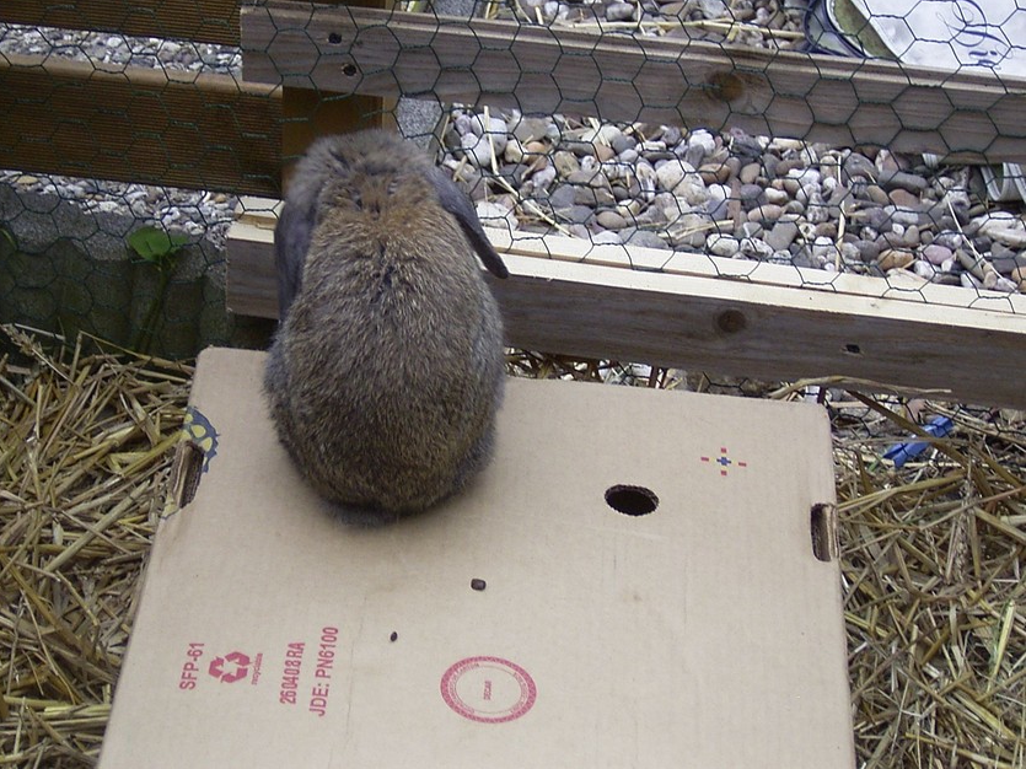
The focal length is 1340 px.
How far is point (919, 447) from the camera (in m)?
3.566
